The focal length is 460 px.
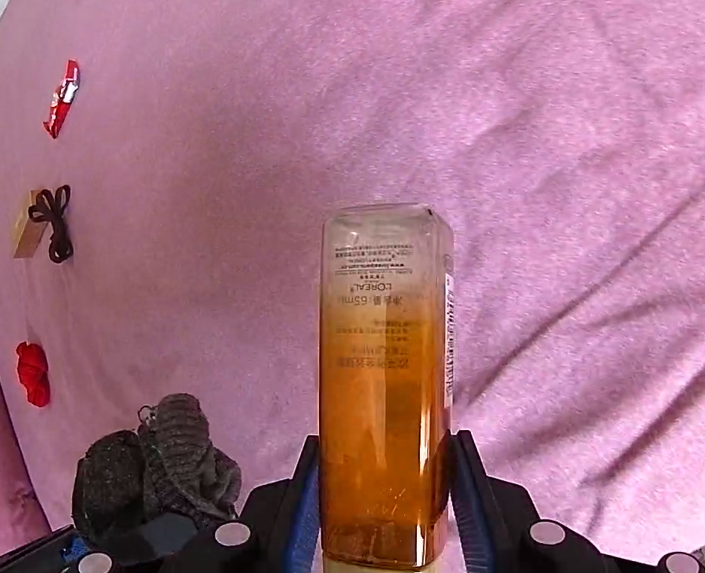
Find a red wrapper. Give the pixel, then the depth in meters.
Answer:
(62, 99), 0.484 meters

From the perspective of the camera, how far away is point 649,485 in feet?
0.487

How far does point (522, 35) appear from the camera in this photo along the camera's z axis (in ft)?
0.627

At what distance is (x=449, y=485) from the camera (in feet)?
0.346

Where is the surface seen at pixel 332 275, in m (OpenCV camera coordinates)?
(-0.005, -0.002, 0.107)

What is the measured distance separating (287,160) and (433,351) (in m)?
0.204

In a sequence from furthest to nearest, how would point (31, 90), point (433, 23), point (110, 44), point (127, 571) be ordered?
1. point (31, 90)
2. point (110, 44)
3. point (433, 23)
4. point (127, 571)

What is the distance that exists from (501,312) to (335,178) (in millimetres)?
117

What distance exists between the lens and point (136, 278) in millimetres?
382

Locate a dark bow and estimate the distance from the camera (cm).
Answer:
(59,230), 48.6 cm

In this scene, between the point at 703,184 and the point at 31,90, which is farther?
the point at 31,90

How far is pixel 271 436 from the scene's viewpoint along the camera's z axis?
280mm

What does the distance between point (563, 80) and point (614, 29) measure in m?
0.039

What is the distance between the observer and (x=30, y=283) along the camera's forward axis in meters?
0.593

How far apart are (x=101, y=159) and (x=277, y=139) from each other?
276 millimetres

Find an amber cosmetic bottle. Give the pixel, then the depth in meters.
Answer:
[384,391], 0.101 meters

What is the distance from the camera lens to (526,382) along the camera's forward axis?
0.612 ft

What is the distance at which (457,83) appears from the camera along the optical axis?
0.212 m

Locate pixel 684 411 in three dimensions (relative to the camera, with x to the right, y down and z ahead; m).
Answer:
(0.131, 0.047, 0.143)

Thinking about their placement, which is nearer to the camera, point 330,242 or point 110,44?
point 330,242
